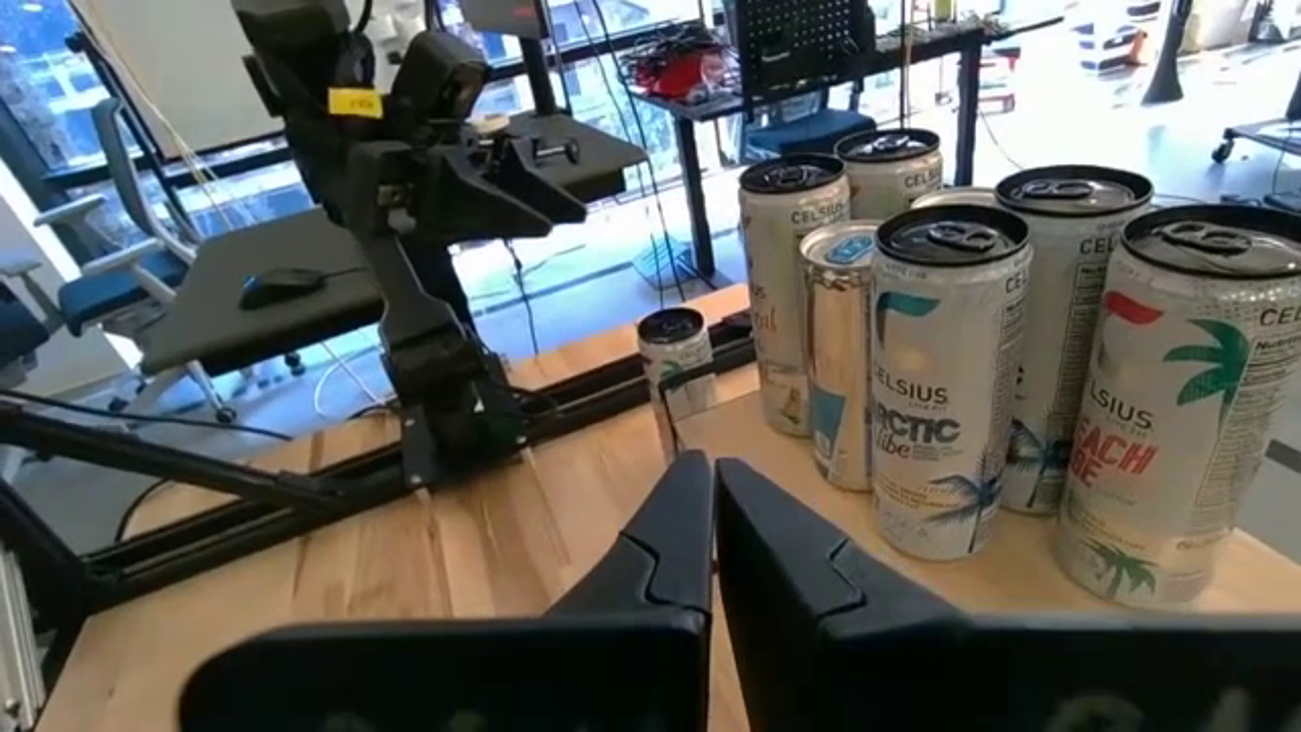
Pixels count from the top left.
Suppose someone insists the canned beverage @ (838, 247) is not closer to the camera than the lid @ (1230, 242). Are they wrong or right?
right

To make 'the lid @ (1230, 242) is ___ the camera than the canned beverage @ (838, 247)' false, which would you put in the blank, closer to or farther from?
farther from

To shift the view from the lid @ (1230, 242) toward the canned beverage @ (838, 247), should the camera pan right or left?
left

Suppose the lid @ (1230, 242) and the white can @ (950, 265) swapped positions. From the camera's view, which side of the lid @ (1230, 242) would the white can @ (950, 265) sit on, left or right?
right

